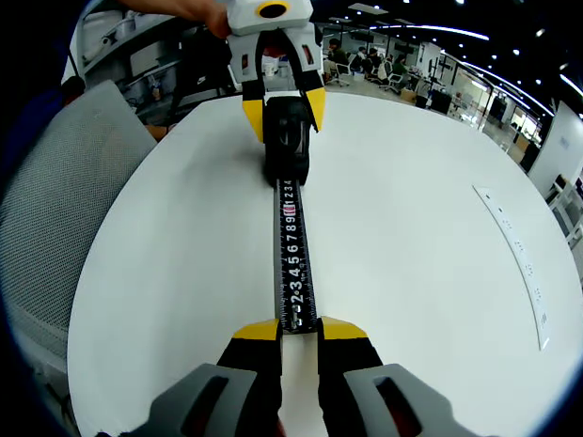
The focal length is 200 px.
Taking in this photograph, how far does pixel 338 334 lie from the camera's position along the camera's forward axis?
0.083m

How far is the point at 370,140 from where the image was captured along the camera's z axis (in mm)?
297

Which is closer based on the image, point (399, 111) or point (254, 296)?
point (254, 296)

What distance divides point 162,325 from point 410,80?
569.5cm

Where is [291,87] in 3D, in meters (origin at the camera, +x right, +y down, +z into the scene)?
(-0.006, -0.676, 0.874)

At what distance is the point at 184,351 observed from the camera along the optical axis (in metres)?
0.106

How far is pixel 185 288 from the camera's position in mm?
139

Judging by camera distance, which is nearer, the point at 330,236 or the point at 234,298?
the point at 234,298

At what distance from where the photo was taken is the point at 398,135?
32.3 cm

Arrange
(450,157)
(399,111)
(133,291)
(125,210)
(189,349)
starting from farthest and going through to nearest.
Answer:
(399,111), (450,157), (125,210), (133,291), (189,349)

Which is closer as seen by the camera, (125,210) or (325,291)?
(325,291)

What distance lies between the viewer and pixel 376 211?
0.628ft

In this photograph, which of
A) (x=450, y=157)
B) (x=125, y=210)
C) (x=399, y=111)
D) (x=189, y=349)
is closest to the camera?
(x=189, y=349)

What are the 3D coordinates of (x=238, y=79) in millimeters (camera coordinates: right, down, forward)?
(-55, -143, 163)

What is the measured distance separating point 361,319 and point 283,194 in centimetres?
12.8

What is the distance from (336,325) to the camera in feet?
0.297

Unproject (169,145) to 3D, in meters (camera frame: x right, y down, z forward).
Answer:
(-0.230, -0.140, 0.308)

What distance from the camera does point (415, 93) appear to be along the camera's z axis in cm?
323.7

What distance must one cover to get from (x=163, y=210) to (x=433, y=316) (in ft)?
0.949

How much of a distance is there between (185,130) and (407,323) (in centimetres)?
47.0

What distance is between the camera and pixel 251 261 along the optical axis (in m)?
0.156

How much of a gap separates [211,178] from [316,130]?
13.7 cm

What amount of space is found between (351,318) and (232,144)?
0.280 metres
